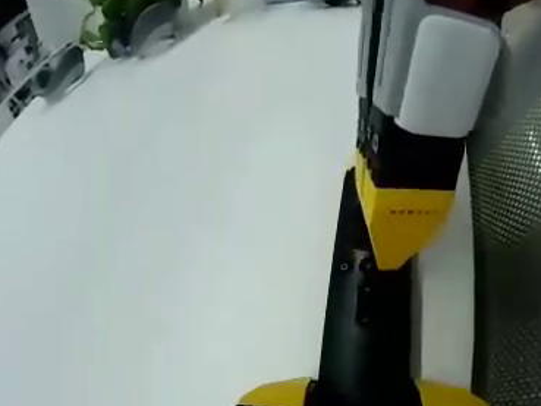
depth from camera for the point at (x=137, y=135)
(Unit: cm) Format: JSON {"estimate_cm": 29.3}
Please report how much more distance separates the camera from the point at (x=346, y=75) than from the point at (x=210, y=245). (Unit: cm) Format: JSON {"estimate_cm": 8.5}
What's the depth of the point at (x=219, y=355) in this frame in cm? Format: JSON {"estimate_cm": 13.9}
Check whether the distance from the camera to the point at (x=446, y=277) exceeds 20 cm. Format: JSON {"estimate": false}
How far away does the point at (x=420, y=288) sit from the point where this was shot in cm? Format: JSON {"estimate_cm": 13.0}
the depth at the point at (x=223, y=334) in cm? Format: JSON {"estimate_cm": 14.6}
